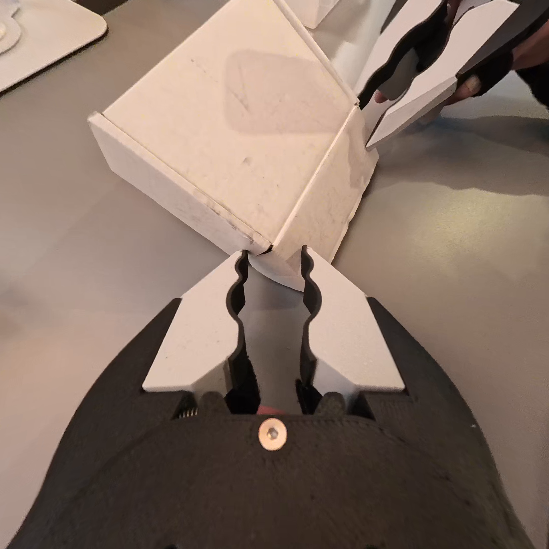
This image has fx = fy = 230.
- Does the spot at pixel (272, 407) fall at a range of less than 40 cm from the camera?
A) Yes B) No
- A) Yes
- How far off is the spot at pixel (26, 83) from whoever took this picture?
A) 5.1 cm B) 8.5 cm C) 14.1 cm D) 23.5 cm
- D) 23.5 cm
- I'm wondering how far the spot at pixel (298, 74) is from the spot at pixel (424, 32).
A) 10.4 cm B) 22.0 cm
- A) 10.4 cm
